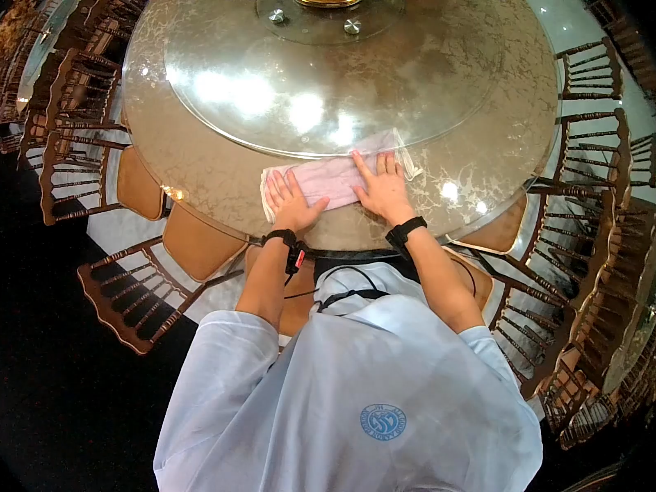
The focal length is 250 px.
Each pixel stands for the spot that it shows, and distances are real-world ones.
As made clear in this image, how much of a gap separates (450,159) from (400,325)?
1.364ft

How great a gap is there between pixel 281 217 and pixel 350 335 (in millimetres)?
302

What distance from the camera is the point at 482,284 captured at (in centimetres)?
90.8

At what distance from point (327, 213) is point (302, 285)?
455 millimetres

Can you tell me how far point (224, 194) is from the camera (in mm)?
584

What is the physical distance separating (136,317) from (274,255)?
2.180 ft

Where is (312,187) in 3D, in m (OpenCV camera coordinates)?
(-0.033, -0.130, 0.552)

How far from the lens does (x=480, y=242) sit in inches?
35.25

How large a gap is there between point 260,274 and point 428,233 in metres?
0.286

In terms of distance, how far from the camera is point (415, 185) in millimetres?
554

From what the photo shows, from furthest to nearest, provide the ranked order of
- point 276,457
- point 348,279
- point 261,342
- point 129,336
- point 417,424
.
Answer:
1. point 129,336
2. point 348,279
3. point 261,342
4. point 417,424
5. point 276,457

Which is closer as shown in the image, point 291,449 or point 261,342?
point 291,449

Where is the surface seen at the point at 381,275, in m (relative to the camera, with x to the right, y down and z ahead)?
(0.112, 0.061, 0.517)

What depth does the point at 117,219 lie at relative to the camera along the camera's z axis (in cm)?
121.5

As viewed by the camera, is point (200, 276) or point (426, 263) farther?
point (200, 276)

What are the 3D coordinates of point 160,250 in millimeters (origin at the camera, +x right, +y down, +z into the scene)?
(-949, 36, 1214)

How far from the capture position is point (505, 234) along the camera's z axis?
87.0cm

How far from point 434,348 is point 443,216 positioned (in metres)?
0.363

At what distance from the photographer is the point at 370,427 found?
0.629ft

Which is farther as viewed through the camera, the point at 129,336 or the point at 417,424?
the point at 129,336

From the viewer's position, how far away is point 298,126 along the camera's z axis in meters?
0.552

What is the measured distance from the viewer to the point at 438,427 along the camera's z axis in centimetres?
18.3

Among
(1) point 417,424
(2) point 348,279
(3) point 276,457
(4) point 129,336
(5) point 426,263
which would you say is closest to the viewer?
(3) point 276,457
